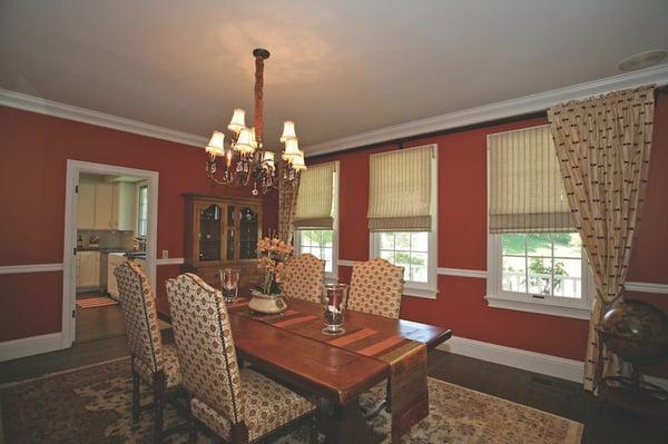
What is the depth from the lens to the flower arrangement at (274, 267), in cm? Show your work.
Edge pixels: (274, 236), (274, 294)
True span parallel to the image plane ≈ 38.3 cm
Apparent span = 294 - 236 = 58 px
Focal length ≈ 330 px
Distance from the camera = focal length · true span / apparent span = 330 · 38.3 / 58 = 217.9 cm
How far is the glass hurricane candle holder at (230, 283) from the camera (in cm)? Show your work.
Edge pixels: (229, 268), (229, 302)
True span parallel to the image plane ≈ 27.0 cm
Apparent span = 302 - 268 = 34 px
Distance from the camera = focal length · true span / apparent span = 330 · 27.0 / 34 = 262.1 cm
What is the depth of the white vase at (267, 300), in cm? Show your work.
Edge pixels: (248, 301), (286, 306)
True span parallel to the image plane ≈ 25.8 cm
Apparent span = √((286 - 248)² + (306 - 301)²) = 38 px
Distance from the camera = focal length · true span / apparent span = 330 · 25.8 / 38 = 224.1 cm
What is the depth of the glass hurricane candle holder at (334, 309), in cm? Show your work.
Edge pixels: (336, 283), (331, 334)
True span parallel to the image plane ≈ 29.4 cm
Apparent span = √((336 - 331)² + (334 - 283)²) = 51 px
Distance from the camera = focal length · true span / apparent span = 330 · 29.4 / 51 = 190.2 cm
